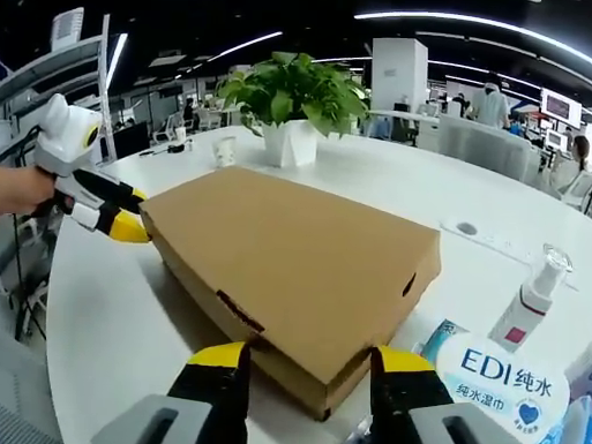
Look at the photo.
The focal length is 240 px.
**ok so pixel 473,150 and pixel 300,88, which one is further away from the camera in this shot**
pixel 473,150

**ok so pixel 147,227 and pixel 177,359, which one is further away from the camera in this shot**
pixel 147,227

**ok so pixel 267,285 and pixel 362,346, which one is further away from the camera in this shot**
pixel 267,285

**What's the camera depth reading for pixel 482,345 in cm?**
10.8cm

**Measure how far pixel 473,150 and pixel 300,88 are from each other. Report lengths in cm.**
77.4cm

